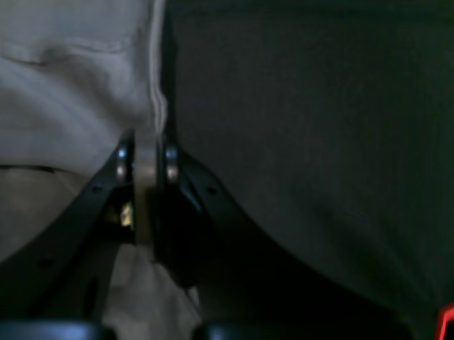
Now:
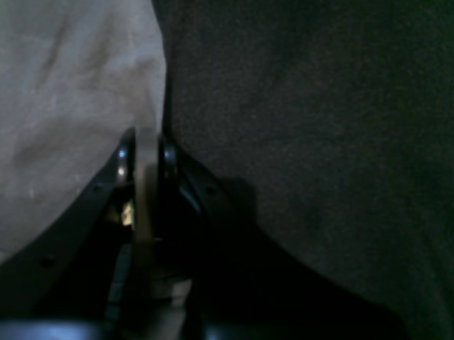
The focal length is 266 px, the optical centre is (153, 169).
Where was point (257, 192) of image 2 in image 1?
[178, 30]
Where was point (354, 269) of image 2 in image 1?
[238, 84]
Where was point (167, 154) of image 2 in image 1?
on the gripper
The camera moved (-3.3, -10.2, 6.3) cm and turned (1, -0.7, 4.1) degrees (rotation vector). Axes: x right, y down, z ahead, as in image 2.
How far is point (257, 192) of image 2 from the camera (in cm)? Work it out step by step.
Match in image 1: (178, 30)
Lens distortion: small
Corrected for the turn = (178, 30) rotated by (-1, 0.7, -4.1) degrees = (171, 34)
Disparity in y = 34 - 192 = -158 px
Pixels from centre = 34 - 169 = -135 px
Depth = (focal length * move down - pixels from centre * move ahead) / disparity = (266 * (-10.2) - (-135) * 6.3) / (-158) = (-2713.2 - (-850.5)) / (-158) = -1862.7 / (-158) = 11.8 cm
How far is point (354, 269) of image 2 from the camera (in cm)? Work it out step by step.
Match in image 1: (238, 84)
Lens distortion: small
Corrected for the turn = (238, 84) rotated by (-1, 0.7, -4.1) degrees = (235, 83)
Disparity in y = 83 - 269 = -186 px
Pixels from centre = 83 - 169 = -86 px
Depth = (focal length * move down - pixels from centre * move ahead) / disparity = (266 * (-10.2) - (-86) * 6.3) / (-186) = (-2713.2 - (-541.8)) / (-186) = -2171.4 / (-186) = 11.7 cm
